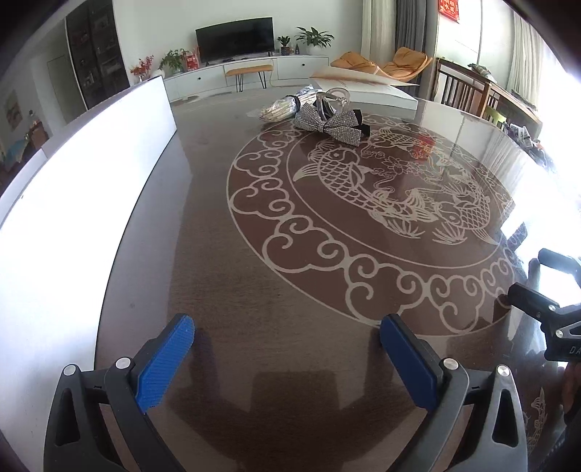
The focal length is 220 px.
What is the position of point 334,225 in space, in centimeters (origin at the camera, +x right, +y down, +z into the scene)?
(3.5, -1.9, 15.6)

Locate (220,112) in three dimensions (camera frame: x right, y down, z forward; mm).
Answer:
(-109, -238, 317)

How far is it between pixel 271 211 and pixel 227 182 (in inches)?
2.31

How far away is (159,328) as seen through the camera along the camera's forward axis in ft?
0.383

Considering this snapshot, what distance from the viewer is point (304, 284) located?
0.430 ft

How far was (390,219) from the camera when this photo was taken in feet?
0.518

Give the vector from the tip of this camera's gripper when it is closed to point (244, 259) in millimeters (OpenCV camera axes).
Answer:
(-26, -30, 13)

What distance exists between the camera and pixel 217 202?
177 mm

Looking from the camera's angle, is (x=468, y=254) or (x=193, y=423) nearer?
(x=193, y=423)

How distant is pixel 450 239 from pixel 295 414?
16.6 centimetres

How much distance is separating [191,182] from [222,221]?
71mm

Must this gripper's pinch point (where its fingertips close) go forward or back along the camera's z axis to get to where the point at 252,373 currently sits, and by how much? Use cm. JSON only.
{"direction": "back", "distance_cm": 2.8}

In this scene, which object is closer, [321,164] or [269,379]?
[269,379]

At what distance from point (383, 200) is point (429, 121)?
30.7cm

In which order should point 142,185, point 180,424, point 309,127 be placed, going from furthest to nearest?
point 309,127 → point 142,185 → point 180,424

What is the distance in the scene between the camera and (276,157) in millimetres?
212

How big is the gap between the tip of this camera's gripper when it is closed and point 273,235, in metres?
0.052

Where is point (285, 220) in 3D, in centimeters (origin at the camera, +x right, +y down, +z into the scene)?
(0.0, -2.3, 16.1)

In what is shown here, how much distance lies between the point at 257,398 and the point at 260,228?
0.361 feet

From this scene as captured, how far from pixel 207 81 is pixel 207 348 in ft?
9.467

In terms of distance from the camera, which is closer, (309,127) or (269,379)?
(269,379)

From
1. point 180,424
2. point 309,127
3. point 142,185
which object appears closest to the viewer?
point 180,424

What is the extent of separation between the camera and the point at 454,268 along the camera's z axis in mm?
129

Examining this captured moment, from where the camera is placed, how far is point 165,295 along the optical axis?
0.130 metres

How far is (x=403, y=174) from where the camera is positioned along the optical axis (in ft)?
0.631

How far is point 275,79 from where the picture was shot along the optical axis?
6.708ft

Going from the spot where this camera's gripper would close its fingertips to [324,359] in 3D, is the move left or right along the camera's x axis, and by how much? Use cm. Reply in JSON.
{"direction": "right", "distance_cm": 2.1}
